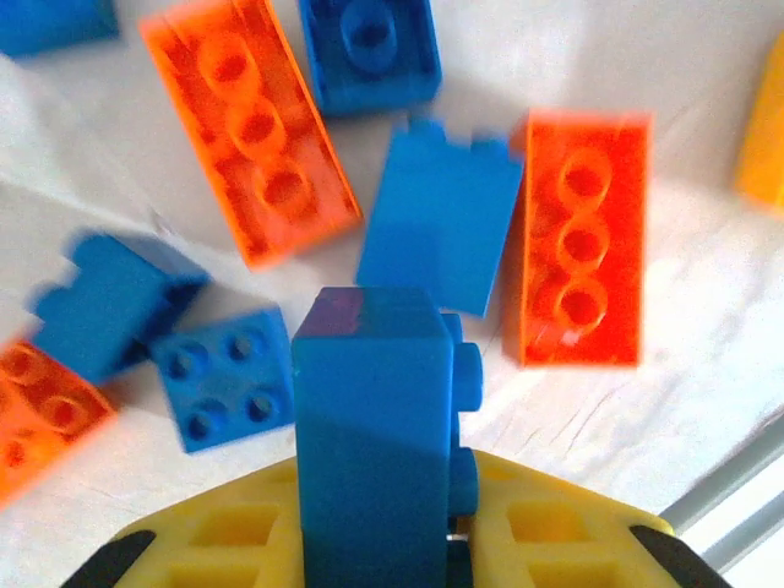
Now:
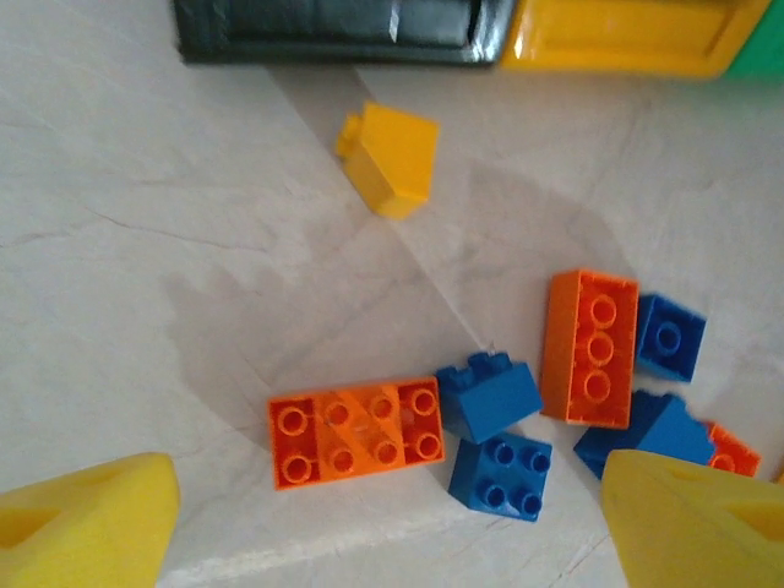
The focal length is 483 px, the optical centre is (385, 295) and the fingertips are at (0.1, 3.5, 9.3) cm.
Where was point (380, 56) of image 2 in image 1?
out of view
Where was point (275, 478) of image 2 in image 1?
out of view
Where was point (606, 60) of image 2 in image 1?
out of view
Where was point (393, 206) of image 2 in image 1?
out of view
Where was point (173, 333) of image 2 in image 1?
out of view
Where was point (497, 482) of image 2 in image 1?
[217, 398]
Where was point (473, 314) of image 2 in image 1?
[102, 193]
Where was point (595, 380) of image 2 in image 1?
[283, 176]
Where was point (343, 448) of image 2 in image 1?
out of view
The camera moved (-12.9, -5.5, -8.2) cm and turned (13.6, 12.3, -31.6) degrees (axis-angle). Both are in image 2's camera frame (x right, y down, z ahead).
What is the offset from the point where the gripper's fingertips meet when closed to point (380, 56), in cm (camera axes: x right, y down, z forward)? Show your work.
Same point in image 1: out of view, so can't triangulate
Depth ~ 17.7 cm
Right of the camera = (x - centre x) * depth / focal length = (380 - 385) * 17.7 / 483 = -0.2 cm
Down from the camera = (y - centre y) * depth / focal length = (56 - 295) * 17.7 / 483 = -8.8 cm
From the fingertips = (right, down, depth) - fingertips = (-0.2, -8.8, 17.7) - (0.1, 3.5, 9.3) = (-0.3, -12.3, 8.4) cm
Would closing now pinch that exact spot? no
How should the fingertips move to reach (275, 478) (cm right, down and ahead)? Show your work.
Same point in image 1: out of view, so can't triangulate
Depth ~ 16.4 cm
Right of the camera = (x - centre x) * depth / focal length = (275 - 385) * 16.4 / 483 = -3.7 cm
Down from the camera = (y - centre y) * depth / focal length = (478 - 295) * 16.4 / 483 = 6.2 cm
From the fingertips = (right, down, depth) - fingertips = (-3.7, 6.2, 16.4) - (0.1, 3.5, 9.3) = (-3.8, 2.7, 7.1) cm
Would closing now pinch that exact spot? no
